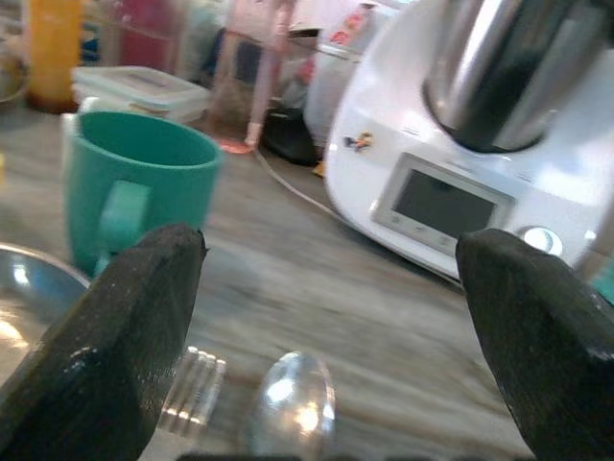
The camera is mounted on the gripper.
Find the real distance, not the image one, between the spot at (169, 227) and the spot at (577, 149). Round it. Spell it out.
seventeen inches
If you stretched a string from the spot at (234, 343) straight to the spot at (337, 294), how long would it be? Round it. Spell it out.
four inches
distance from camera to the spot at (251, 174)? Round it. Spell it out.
eighteen inches
